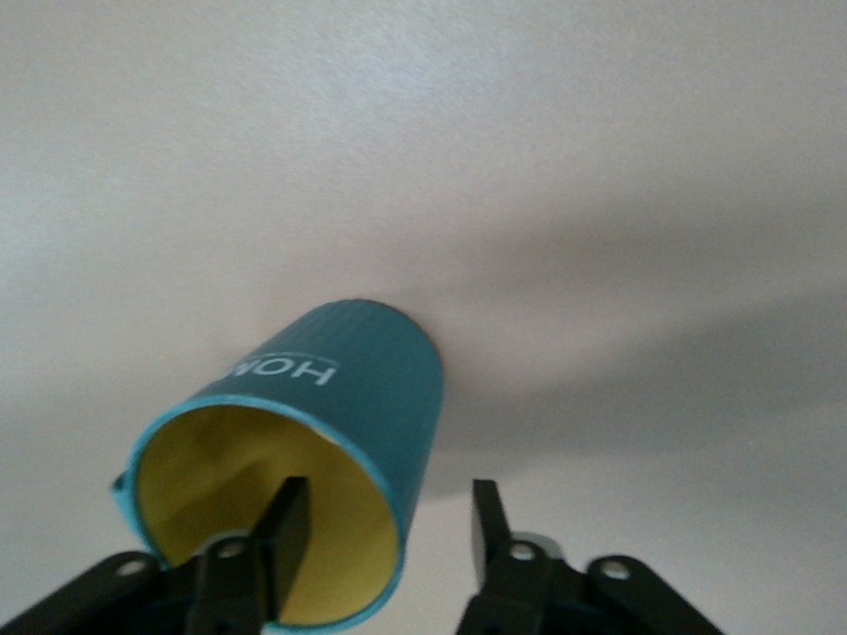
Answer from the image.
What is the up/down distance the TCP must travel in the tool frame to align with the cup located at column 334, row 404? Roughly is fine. Up 4 centimetres
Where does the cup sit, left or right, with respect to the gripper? Left
